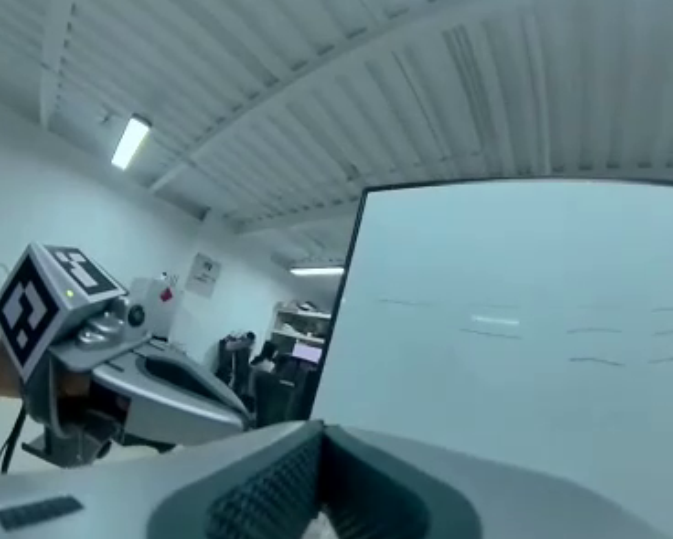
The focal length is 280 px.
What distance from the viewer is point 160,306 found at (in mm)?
3184

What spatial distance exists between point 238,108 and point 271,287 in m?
3.36

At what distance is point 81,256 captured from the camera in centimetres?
17.0

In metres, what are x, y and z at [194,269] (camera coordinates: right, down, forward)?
(-2.184, -0.010, 3.952)

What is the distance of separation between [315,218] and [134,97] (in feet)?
7.86

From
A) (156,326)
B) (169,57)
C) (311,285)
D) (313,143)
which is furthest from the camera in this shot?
(311,285)

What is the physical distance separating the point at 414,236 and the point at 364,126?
1719 mm

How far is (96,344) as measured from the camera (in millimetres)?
147

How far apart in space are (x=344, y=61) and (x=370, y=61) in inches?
9.69

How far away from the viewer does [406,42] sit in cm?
120.0

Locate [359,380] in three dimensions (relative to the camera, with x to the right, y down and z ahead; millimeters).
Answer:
(56, 266, 626)

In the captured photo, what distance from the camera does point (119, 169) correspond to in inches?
123.59

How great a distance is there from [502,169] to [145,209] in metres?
4.36

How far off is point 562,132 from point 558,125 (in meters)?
0.07

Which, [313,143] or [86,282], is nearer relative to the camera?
[86,282]

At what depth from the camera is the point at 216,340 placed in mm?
4139

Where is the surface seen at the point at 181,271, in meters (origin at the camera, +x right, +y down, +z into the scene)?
(-2.325, 0.016, 3.808)

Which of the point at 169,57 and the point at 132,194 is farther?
the point at 132,194

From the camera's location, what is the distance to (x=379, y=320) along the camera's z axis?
2.190ft

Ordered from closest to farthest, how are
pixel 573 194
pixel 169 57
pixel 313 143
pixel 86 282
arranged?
pixel 86 282
pixel 573 194
pixel 169 57
pixel 313 143

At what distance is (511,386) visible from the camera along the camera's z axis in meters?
0.47

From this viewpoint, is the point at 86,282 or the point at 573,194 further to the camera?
the point at 573,194

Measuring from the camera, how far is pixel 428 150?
2.14 metres
